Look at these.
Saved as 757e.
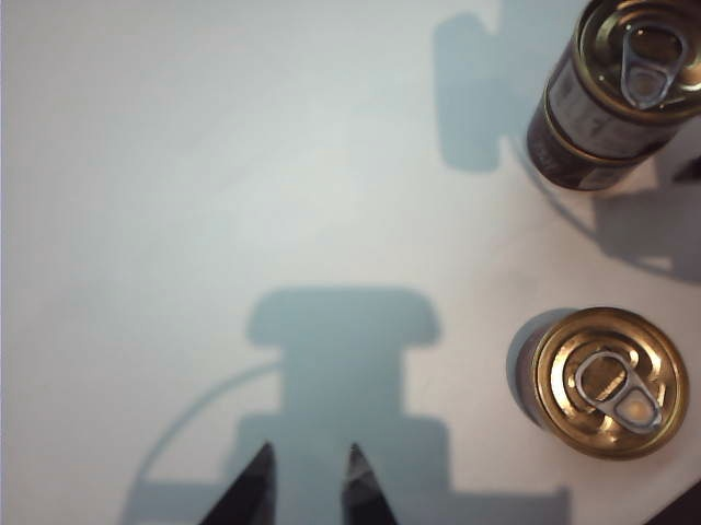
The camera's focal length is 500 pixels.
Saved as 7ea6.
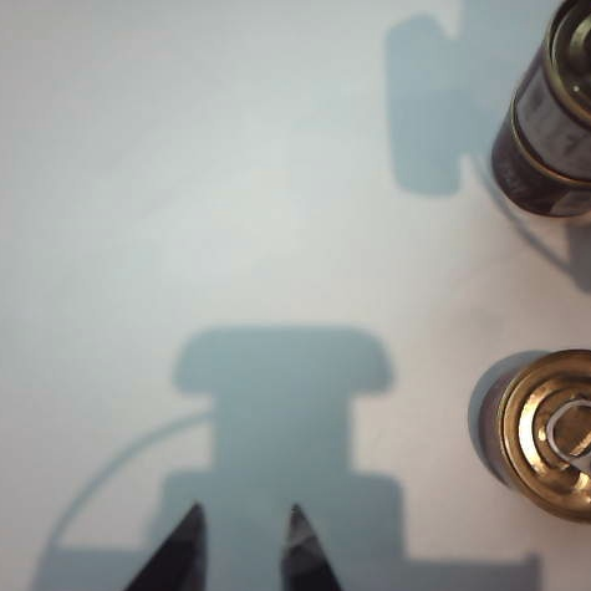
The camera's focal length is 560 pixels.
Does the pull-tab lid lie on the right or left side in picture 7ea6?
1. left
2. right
2
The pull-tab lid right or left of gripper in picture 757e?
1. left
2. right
2
